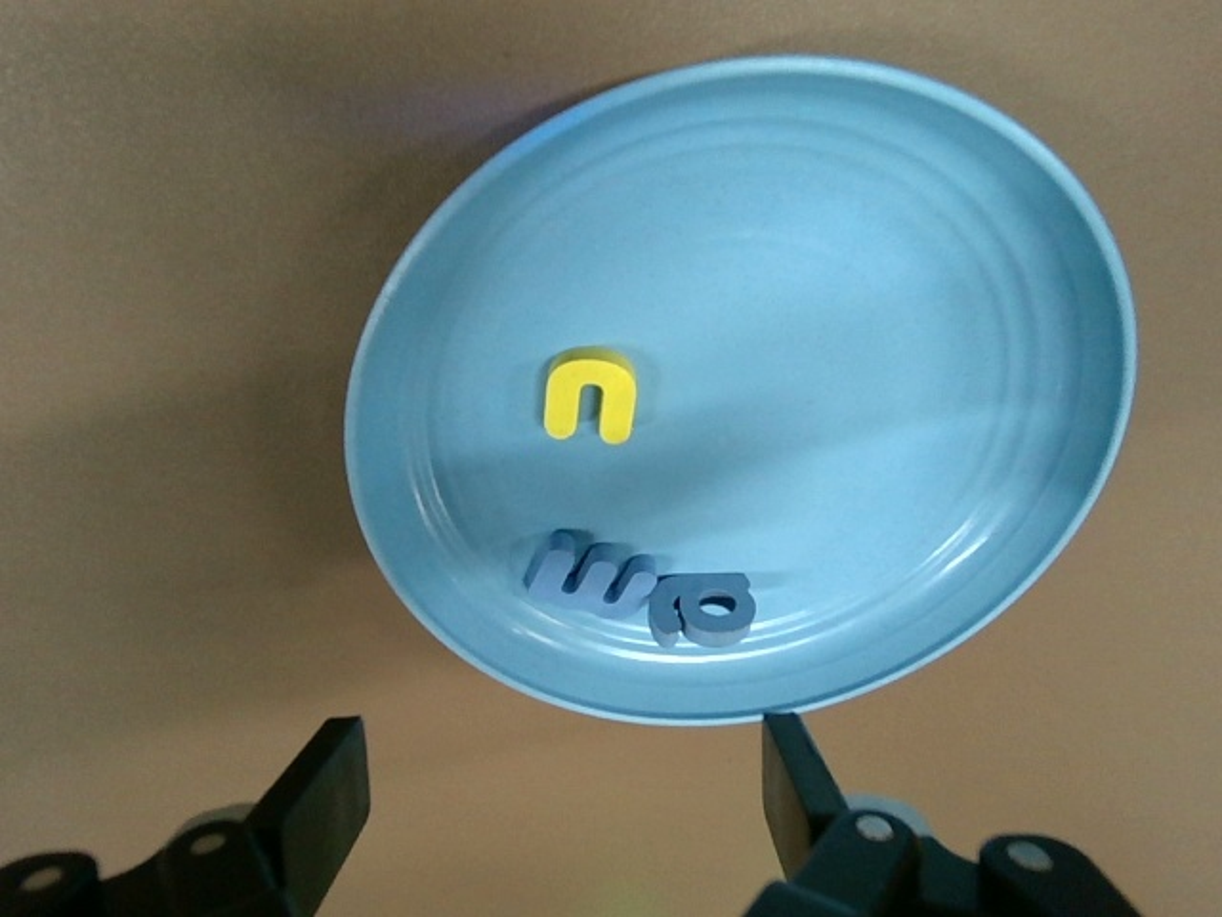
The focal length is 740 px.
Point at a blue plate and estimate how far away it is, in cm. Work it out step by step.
Pixel: (915, 287)
Edges: (360, 517), (1121, 263)
Apparent span = sqrt((1121 - 360)^2 + (517 - 263)^2) = 802 px
Real span: about 18.8 cm
Distance from the camera = focal length * real span / apparent span = 740 * 18.8 / 802 = 17.3 cm
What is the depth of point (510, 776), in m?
0.30
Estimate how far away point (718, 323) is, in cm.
18.8
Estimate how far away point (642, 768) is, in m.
0.30
